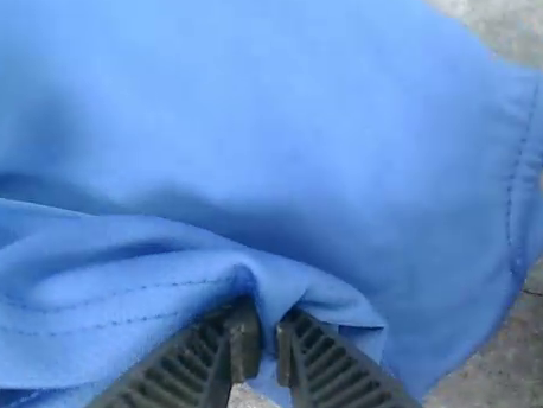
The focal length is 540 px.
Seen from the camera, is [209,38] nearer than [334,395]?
No

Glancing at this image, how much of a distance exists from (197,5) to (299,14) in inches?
1.11

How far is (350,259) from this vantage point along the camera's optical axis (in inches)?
5.96

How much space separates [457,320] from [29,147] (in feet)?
0.42

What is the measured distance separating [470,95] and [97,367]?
0.12 metres

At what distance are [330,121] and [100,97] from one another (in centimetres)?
6.3

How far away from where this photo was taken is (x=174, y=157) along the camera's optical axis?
150 mm

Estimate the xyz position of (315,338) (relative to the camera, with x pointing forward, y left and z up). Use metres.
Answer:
(0.117, -0.010, -0.030)

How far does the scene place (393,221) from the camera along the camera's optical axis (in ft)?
0.49

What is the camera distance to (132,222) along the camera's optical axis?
132mm

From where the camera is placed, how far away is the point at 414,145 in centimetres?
15.1

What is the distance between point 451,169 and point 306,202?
0.04m

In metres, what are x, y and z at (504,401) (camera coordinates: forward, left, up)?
(0.173, -0.076, -0.064)

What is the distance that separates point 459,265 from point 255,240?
0.190 ft

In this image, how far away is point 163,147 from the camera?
0.15m

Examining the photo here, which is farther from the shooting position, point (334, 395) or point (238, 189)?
point (238, 189)

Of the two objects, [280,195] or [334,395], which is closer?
[334,395]

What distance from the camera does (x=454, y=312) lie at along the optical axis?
15.2 centimetres

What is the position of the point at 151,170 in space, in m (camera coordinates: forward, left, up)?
(0.149, 0.033, 0.009)

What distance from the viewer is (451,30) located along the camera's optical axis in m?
0.15

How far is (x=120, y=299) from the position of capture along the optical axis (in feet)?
0.41
